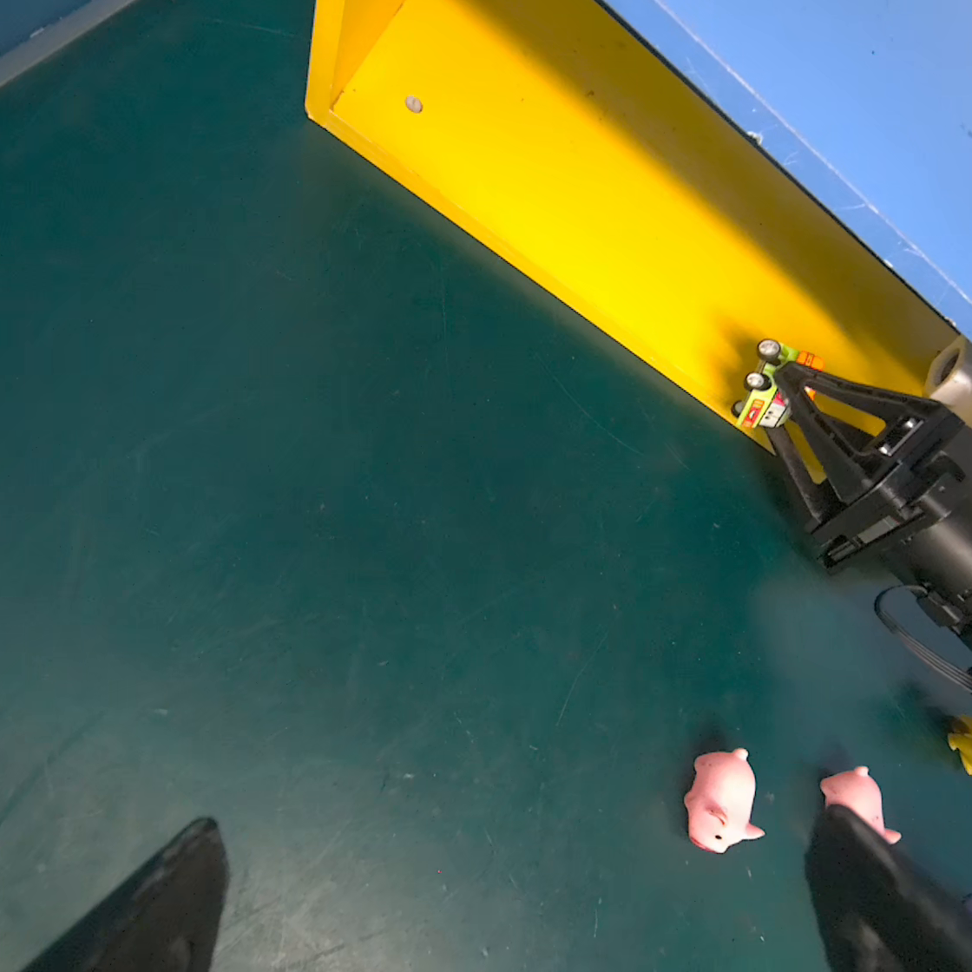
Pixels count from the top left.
Which way should the end effector shift to line up with the pig at (719,800), left or right? right
State whether the small yellow toy appears left or right of the gripper. right
What's the approach-axis offset to the pig at (719,800) from the fingertips? ~5.3 inches
What's the forward offset of the small yellow toy from the fingertips along the tool axis? ~8.6 inches
